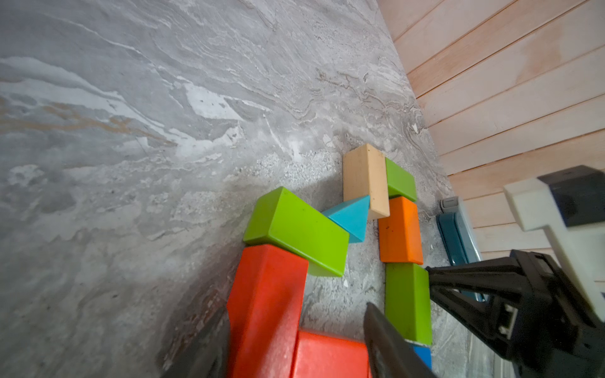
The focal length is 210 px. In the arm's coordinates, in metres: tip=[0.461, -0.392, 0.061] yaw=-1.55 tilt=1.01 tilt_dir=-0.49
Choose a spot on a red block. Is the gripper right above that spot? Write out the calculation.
Red block: pixel (268, 301)
Where the gripper would land: (287, 311)
Error right in the picture ≈ -0.011 m
Error up in the picture ≈ 0.004 m
Picture right, in the arm's axes = (cos(yaw), sin(yaw)) = (cos(-1.55), sin(-1.55)) = (0.021, -1.000)
Picture up, in the arm's axes = (-sin(yaw), cos(yaw)) = (1.000, 0.021)
Move = error right · picture right + error up · picture up = -0.011 · (0.021, -1.000) + 0.004 · (1.000, 0.021) = (0.004, 0.011) m
New position = tip + move = (0.461, -0.392) + (0.004, 0.011) = (0.465, -0.381) m
Distance to move = √(0.004² + 0.011²) = 0.012 m
Lined up (within 0.02 m)? 0.012 < 0.02, so yes
